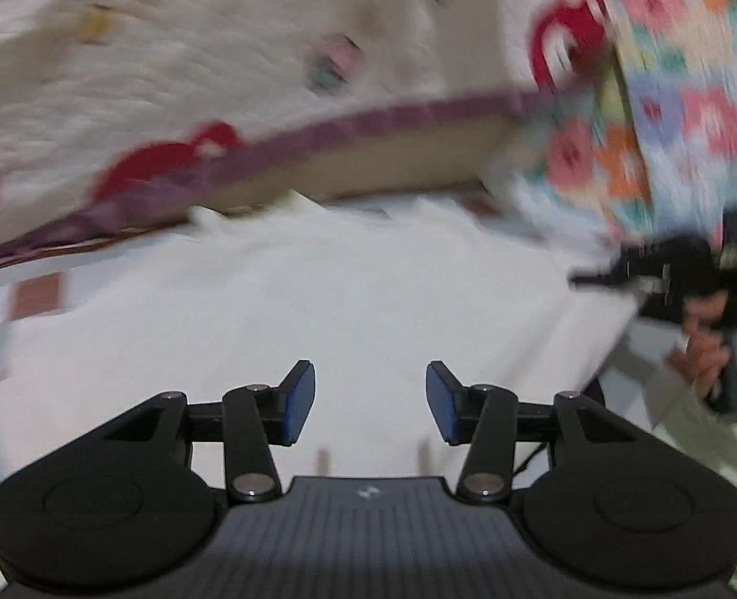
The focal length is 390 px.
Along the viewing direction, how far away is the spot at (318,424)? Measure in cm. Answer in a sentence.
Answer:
Its depth is about 24.2 centimetres.
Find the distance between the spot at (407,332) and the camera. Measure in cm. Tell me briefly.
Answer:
32.1 centimetres.
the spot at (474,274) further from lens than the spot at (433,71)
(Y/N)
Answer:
N
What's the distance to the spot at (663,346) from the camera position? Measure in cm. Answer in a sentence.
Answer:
It's about 38.5 centimetres away.
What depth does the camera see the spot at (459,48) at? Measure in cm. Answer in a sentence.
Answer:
The camera is 47.3 centimetres from the spot at (459,48).
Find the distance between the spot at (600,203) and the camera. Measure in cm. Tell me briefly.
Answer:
Close to 70.6 centimetres.
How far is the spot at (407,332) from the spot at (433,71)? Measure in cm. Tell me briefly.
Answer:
approx 38.1 centimetres
